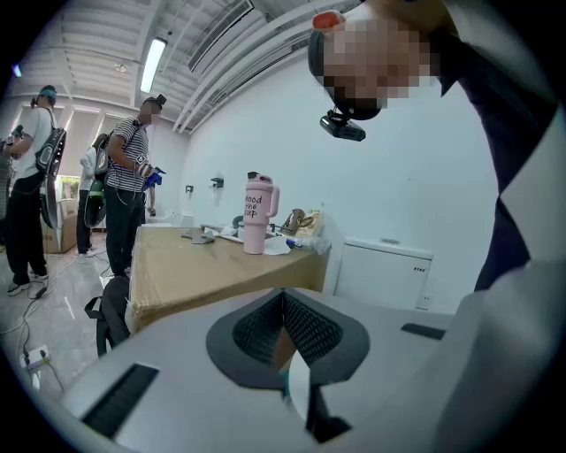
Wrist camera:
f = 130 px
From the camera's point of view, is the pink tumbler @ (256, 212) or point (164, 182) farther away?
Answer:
point (164, 182)
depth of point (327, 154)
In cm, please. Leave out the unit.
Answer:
76.9
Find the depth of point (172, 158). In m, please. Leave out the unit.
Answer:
2.491
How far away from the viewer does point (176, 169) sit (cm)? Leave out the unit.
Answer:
261.3
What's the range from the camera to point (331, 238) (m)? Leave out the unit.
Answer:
0.750
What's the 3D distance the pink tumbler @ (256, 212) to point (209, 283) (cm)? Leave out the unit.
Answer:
25.6
